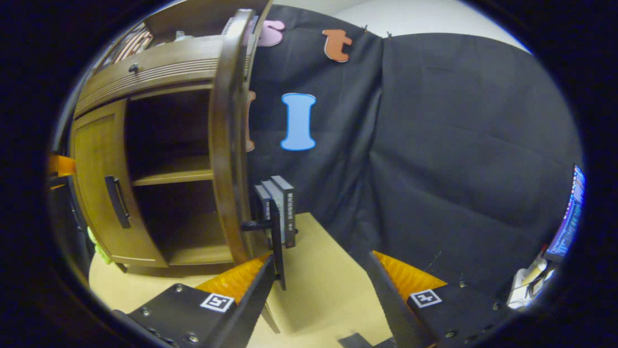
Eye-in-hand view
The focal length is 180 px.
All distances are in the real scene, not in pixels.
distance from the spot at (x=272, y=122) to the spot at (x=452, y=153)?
75 cm.
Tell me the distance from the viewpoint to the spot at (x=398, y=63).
70 cm.
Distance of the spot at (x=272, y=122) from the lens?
71 cm.
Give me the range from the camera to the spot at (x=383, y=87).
80 cm.
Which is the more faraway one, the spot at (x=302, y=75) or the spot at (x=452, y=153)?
The spot at (x=302, y=75).
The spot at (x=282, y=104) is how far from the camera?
70 cm.
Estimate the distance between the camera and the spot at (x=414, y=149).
69 cm.
